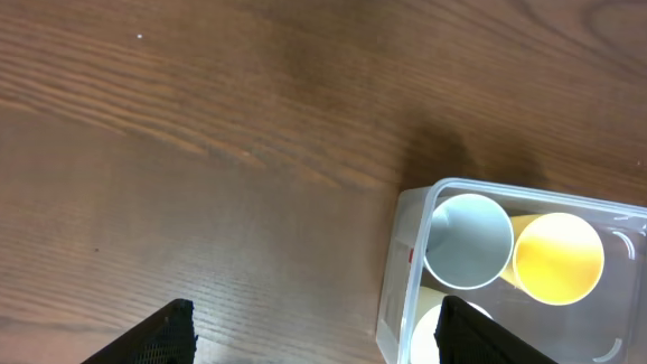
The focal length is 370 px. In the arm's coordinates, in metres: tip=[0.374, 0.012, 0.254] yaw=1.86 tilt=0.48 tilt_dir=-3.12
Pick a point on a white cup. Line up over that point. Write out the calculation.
White cup: at (470, 242)
Spot straight below the gripper: (270, 223)
Gap right in the picture: about 0.181 m
Gap up in the picture: about -0.014 m
Picture right, in the arm's axes = (cos(yaw), sin(yaw)) = (cos(1.86), sin(1.86)) = (-0.285, 0.958)
Picture up, in the arm's axes = (-sin(yaw), cos(yaw)) = (-0.958, -0.285)
Move = gap right * picture right + gap up * picture up = 0.181 * (-0.285, 0.958) + (-0.014) * (-0.958, -0.285) = (-0.038, 0.177) m
Goal = tip + move = (0.374, 0.012) + (-0.038, 0.177) = (0.336, 0.189) m
Distance to move = sqrt((-0.038)^2 + 0.177^2) = 0.181 m
Lined up before moving (within 0.02 m)? 0.181 >= 0.02, so no
